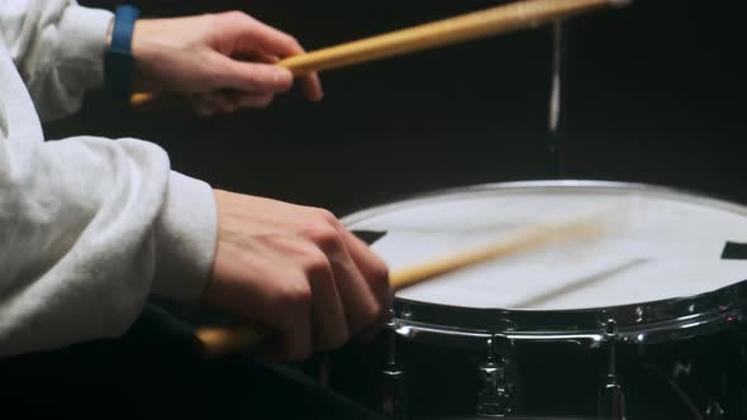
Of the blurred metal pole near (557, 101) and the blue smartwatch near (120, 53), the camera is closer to the blue smartwatch.
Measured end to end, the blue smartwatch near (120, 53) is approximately 0.07 m.
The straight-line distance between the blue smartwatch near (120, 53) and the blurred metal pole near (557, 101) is 0.44 m.
